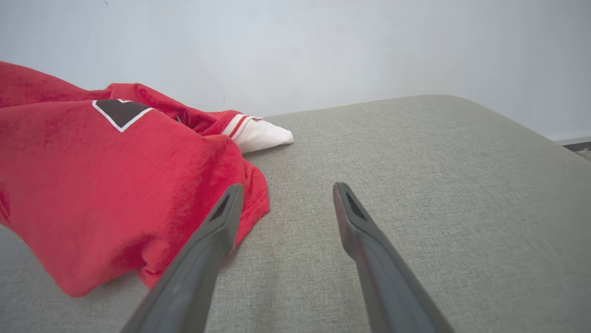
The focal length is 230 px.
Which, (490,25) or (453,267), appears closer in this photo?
(453,267)

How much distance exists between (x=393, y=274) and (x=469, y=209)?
167 millimetres

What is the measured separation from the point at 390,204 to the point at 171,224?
0.178m

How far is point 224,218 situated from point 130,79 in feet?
2.141

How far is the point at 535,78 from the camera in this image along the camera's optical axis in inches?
22.18

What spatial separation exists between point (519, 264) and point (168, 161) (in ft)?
0.863

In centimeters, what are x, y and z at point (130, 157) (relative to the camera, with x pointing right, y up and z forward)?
(-12.7, 2.1, 17.0)

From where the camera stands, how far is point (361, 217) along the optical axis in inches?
3.59

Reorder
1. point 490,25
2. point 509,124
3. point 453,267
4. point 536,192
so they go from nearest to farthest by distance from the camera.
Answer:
1. point 453,267
2. point 536,192
3. point 509,124
4. point 490,25

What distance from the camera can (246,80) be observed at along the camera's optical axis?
0.557m

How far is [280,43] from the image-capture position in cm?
51.4

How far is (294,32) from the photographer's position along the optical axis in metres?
0.504

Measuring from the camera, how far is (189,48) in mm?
511

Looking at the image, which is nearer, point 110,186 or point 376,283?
point 376,283

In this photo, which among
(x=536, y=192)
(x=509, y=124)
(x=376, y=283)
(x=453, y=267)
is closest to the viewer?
(x=376, y=283)

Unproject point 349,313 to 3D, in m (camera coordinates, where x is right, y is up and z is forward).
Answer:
(0.034, -0.082, 0.143)

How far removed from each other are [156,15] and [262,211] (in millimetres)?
549

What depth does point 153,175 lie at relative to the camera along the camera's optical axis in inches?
6.57

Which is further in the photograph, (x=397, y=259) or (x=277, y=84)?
(x=277, y=84)

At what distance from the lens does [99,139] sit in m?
0.170

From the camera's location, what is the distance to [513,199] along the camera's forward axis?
0.627ft

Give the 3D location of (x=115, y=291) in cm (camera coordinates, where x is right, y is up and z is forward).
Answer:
(-14.2, -8.3, 17.0)

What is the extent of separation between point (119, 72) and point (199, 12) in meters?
0.247
